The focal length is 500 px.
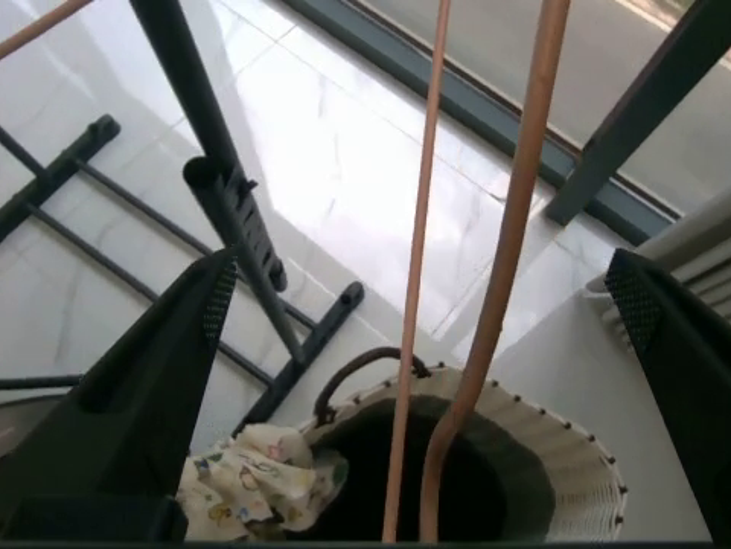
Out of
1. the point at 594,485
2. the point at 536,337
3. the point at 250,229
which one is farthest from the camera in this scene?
the point at 536,337

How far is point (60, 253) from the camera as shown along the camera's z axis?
1137 millimetres

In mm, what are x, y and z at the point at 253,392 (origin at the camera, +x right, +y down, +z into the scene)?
(-235, 249, 1054)

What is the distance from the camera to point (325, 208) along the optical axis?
1.139 m

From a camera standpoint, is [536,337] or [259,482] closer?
[259,482]

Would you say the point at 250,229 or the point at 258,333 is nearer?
the point at 250,229

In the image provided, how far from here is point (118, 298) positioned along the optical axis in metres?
1.108

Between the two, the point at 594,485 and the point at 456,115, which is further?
the point at 456,115

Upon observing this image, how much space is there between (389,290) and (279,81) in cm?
59.3

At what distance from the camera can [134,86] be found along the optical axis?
123.7 centimetres

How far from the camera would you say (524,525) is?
0.792 m

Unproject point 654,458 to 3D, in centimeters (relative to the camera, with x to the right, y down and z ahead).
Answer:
(60.9, 38.7, 101.3)

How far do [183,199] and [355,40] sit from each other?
1.853 feet

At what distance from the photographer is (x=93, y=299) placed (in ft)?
3.632

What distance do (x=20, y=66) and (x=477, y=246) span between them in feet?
4.003

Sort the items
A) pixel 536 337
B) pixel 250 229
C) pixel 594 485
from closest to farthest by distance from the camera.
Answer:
pixel 250 229
pixel 594 485
pixel 536 337

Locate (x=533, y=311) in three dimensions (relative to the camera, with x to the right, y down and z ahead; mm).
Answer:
(375, 82, 1086)

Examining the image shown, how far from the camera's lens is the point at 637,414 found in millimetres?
1033

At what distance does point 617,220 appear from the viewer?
3.610 ft

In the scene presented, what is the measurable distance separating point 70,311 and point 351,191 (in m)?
0.674

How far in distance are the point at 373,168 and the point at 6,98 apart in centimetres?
92.9

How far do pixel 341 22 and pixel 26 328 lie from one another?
39.64 inches

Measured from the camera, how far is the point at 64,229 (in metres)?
1.143
